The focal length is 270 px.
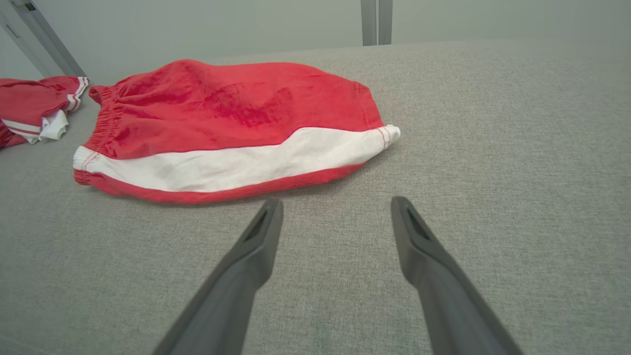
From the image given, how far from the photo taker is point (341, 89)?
0.834 ft

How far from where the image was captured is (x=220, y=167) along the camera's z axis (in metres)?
0.231

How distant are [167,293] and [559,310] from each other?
0.825 ft

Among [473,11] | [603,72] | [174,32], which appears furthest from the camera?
[174,32]

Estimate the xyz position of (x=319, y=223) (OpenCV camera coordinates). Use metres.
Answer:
(0.004, 0.034, 0.202)

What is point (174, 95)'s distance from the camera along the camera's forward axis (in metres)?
0.296

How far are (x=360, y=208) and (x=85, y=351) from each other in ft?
0.729

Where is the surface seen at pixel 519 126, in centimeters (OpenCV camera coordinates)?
(18.3, -4.6, 23.4)

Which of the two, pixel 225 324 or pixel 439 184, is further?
pixel 439 184

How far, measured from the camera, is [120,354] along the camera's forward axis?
180 mm

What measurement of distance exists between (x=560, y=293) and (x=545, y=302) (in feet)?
0.038

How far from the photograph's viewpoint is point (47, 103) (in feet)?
1.275

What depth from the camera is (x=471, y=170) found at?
0.209m

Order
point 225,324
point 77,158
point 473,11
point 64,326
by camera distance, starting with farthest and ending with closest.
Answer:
point 473,11
point 77,158
point 64,326
point 225,324

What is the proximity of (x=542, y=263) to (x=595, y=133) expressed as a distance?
0.146 meters

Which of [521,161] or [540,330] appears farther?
[521,161]

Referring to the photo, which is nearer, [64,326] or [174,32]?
[64,326]

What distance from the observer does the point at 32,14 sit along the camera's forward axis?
791mm

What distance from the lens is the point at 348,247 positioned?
18.7 cm

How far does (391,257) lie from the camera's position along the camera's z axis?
6.97 inches

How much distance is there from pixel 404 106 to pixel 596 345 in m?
0.230

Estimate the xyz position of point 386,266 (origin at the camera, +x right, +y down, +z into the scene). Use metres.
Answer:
(0.046, 0.058, 0.174)

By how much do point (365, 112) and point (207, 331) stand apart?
22.4 cm
